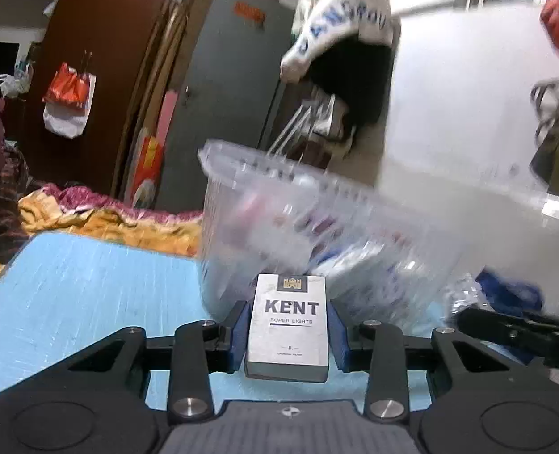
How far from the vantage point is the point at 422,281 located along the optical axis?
0.312m

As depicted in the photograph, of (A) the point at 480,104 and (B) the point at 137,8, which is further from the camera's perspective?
(B) the point at 137,8

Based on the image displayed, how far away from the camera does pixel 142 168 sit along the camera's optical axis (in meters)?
2.297

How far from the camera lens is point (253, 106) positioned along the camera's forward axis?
2.591 m

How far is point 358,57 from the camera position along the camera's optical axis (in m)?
1.231

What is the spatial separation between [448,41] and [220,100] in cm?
186.0

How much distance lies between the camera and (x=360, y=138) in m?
1.450

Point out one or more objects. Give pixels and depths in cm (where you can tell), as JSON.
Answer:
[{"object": "clear plastic bin", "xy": [331, 228]}, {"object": "white Kent cigarette pack", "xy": [287, 329], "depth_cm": 12.7}]

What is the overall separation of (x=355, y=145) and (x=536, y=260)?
39.40 inches

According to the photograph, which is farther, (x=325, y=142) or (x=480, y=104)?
(x=325, y=142)

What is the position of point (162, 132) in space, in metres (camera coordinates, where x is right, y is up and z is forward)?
(-0.921, 0.746, 2.432)

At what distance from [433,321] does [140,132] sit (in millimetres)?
2372

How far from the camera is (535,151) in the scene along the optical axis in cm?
69.2

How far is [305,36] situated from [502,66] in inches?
28.17

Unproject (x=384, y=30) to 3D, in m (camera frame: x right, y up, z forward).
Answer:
(0.475, 0.904, 1.276)

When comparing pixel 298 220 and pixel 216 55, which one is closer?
pixel 298 220

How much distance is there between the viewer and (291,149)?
1.890m

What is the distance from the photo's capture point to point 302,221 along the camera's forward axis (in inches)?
9.60
